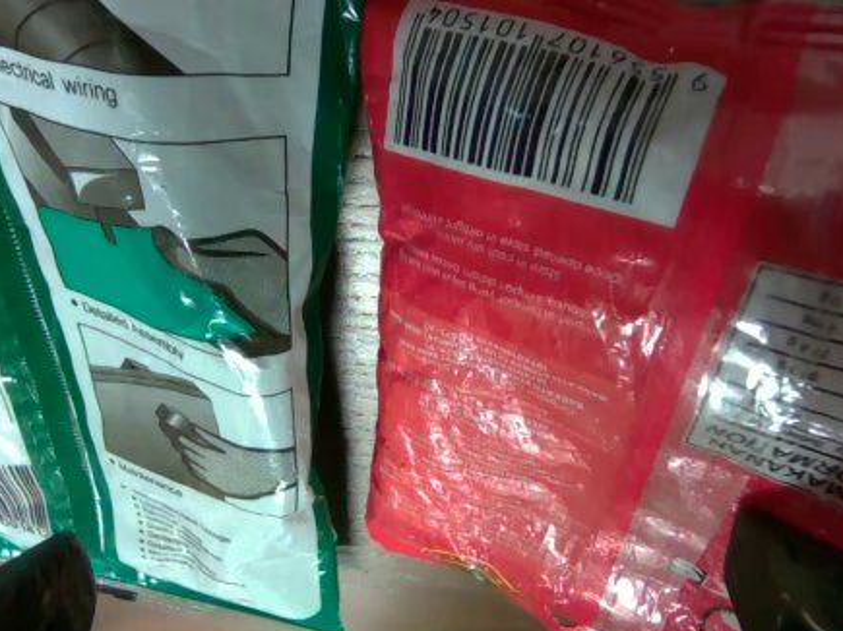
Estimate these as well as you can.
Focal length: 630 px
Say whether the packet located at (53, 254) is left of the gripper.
Yes

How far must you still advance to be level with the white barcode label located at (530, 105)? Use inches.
Approximately 0.6 in

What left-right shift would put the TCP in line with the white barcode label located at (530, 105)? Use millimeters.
18 mm right

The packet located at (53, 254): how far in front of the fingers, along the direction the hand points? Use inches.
Approximately 1.5 in

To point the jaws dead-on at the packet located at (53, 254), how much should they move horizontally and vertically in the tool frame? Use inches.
2.4 in left, 1.5 in up

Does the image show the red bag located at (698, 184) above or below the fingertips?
Above

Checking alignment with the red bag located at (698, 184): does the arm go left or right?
Right

